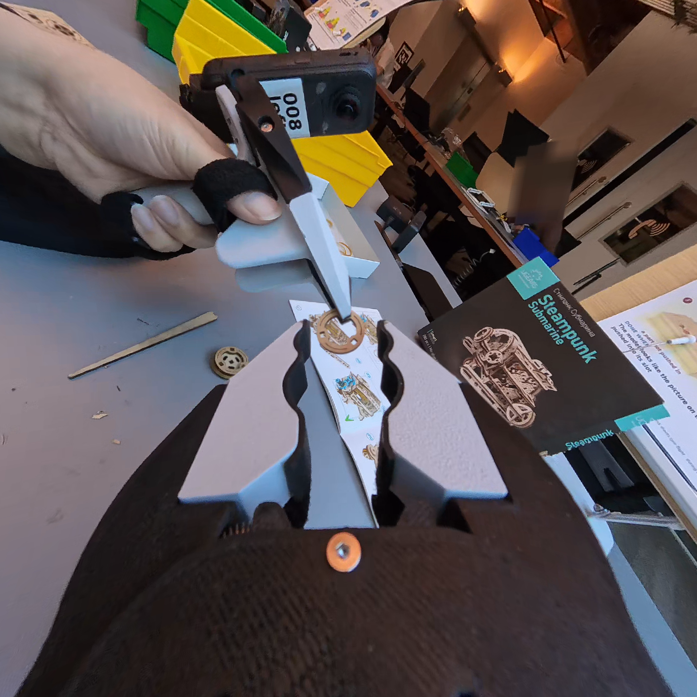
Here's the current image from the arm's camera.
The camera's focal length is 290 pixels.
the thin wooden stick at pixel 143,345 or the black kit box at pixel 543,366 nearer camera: the thin wooden stick
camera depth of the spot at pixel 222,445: 7.4 cm
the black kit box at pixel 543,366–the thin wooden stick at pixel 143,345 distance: 37.2 cm
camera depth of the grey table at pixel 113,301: 21.1 cm
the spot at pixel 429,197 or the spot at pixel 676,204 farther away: the spot at pixel 676,204
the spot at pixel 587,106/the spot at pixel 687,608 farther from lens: the spot at pixel 587,106
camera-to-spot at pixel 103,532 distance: 5.7 cm
